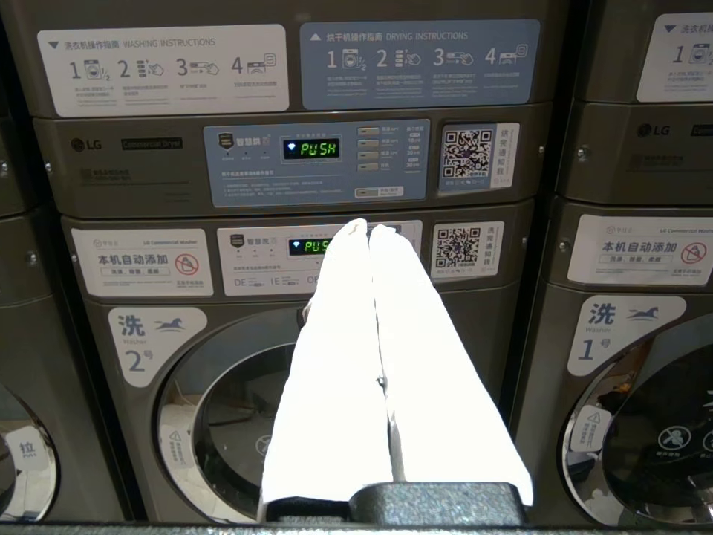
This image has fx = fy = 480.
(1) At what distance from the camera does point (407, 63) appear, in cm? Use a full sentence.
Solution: From where the picture was taken, point (407, 63) is about 58.5 centimetres away.
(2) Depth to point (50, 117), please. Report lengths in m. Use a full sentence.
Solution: The camera is separated from point (50, 117) by 0.568 metres.
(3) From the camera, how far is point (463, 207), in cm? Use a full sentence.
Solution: Seen from the camera, point (463, 207) lies at a depth of 68.4 centimetres.
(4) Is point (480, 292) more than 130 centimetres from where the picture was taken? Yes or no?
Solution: no
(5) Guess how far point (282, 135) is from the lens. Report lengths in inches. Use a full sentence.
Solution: The distance from the camera to point (282, 135) is 23.6 inches.
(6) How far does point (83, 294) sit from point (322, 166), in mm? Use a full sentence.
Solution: Going straight from point (322, 166) to point (83, 294) covers 403 millimetres.
